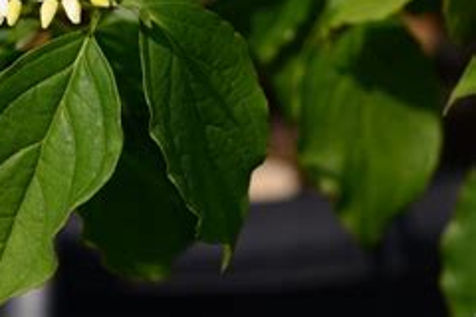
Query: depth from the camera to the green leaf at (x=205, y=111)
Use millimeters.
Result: Estimated at 389 millimeters.
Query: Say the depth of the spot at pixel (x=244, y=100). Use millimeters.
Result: Roughly 391 millimeters.
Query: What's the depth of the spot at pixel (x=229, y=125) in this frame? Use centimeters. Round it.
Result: Somewhere near 39 centimeters.
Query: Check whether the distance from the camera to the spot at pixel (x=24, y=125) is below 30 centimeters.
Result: no
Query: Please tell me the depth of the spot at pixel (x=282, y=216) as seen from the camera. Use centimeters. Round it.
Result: I'd say 61 centimeters.
